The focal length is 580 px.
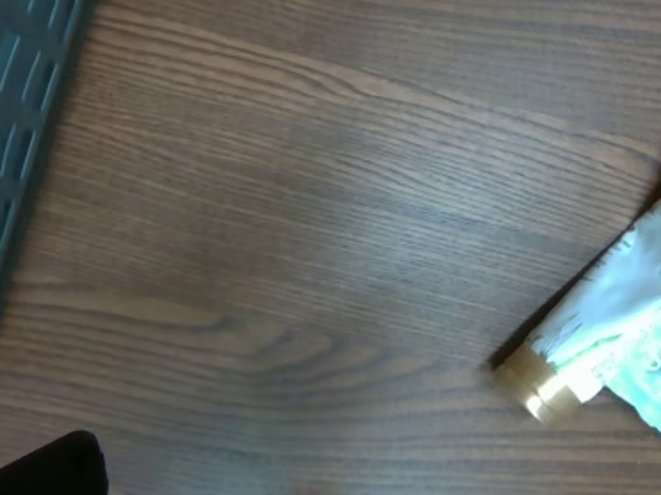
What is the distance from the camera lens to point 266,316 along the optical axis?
0.356m

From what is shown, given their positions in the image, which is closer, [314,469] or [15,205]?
[15,205]

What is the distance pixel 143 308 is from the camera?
35.8 cm

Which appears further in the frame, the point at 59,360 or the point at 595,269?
the point at 59,360

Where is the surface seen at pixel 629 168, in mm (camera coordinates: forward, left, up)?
(349, -190, 51)

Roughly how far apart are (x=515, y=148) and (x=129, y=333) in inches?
10.22

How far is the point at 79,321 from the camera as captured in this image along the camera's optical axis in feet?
1.179

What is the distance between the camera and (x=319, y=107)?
1.159ft

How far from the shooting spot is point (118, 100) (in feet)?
1.168

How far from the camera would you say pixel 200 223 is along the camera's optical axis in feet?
1.169

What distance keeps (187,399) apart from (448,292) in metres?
0.170

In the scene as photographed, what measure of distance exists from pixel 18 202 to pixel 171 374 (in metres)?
0.128

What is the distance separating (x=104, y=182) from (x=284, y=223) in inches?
4.21

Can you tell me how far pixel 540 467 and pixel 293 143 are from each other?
0.840 feet

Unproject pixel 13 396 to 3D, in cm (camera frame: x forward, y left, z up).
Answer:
(36.1, 18.5, -8.8)

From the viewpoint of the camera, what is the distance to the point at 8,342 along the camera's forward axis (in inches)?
14.20

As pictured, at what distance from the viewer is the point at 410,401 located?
1.164 feet

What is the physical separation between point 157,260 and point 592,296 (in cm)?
25.7

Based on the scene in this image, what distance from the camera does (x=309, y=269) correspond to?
355 mm

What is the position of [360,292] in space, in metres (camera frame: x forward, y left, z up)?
(0.354, -0.019, -0.028)
